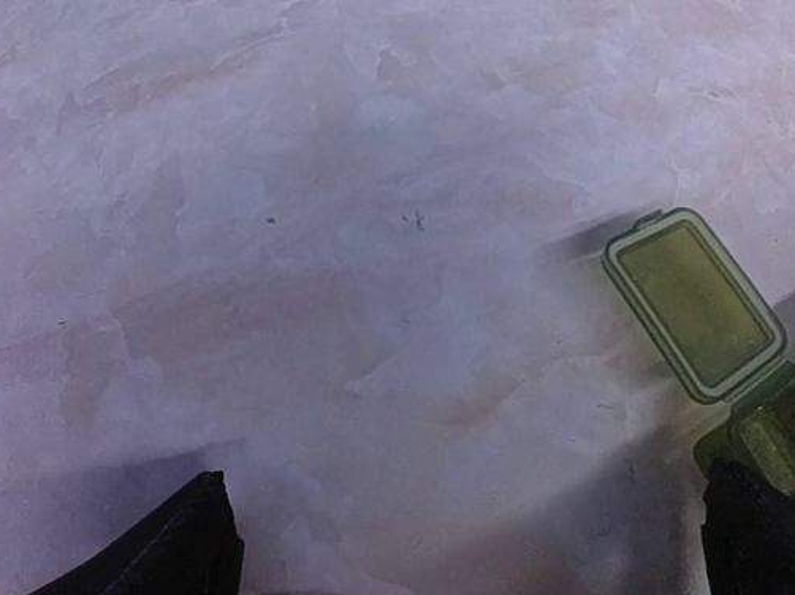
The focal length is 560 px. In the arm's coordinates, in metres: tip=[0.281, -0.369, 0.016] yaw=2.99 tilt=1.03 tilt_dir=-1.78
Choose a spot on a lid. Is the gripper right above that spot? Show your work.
Lid: at (692, 306)
Going straight down, the gripper lands at: (465, 508)
Gap right in the image ≈ 0.053 m
Gap up in the image ≈ 0.043 m
Image right, in the arm's axes = (cos(yaw), sin(yaw)) = (cos(2.99), sin(2.99)) = (-0.989, 0.151)
Image up, in the arm's axes = (-sin(yaw), cos(yaw)) = (-0.151, -0.989)
Move = gap right × image right + gap up × image up = 0.053 × (-0.989, 0.151) + 0.043 × (-0.151, -0.989) = (-0.059, -0.035) m
Goal = tip + move = (0.281, -0.369) + (-0.059, -0.035) = (0.222, -0.404) m
Distance to move = √((-0.059)² + (-0.035)²) = 0.069 m
Lined up (within 0.02 m)? 0.069 ≥ 0.02, so no
